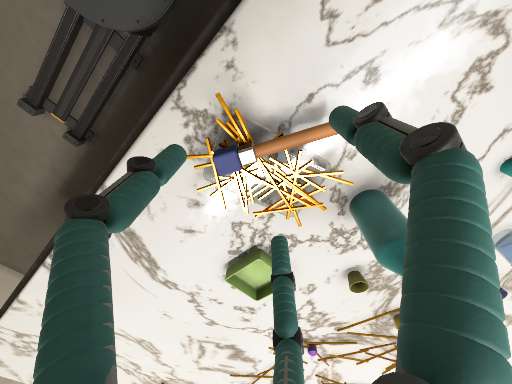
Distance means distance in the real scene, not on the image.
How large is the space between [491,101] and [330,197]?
0.690 ft

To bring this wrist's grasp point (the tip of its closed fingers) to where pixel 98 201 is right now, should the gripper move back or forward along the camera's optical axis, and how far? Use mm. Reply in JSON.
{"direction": "back", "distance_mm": 79}

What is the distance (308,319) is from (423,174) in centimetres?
54.2

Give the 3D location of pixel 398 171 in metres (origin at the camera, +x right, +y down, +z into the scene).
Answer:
(0.049, -0.007, 0.074)

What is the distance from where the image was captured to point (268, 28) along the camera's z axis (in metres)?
0.221

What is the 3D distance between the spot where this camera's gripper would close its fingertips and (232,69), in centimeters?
15.2

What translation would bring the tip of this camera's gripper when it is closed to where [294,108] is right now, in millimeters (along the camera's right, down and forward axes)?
(41, -92, 94)

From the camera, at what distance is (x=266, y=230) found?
36.5 centimetres

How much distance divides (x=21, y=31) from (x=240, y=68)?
1223 millimetres

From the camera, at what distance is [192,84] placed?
9.90 inches

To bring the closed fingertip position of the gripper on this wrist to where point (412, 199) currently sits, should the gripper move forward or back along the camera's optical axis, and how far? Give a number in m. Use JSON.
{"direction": "back", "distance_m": 0.107}

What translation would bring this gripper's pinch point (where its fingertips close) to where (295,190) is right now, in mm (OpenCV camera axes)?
(46, 8, 119)

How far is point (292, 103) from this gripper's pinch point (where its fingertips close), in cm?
13.8

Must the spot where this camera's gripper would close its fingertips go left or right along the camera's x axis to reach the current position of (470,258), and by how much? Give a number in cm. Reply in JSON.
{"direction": "right", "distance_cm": 3.6}

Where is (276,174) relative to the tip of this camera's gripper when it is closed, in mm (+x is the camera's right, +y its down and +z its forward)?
(20, -13, 104)

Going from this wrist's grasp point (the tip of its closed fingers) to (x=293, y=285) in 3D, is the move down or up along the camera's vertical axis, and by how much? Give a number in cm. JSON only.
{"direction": "down", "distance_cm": 8.1}

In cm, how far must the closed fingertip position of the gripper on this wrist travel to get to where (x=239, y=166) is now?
8.5

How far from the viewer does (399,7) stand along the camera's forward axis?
209 mm

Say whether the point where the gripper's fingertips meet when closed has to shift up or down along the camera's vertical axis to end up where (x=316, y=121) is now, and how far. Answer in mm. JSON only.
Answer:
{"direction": "up", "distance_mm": 78}

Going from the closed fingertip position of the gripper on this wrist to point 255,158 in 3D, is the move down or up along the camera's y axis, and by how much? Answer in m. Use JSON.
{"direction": "up", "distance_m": 0.029}
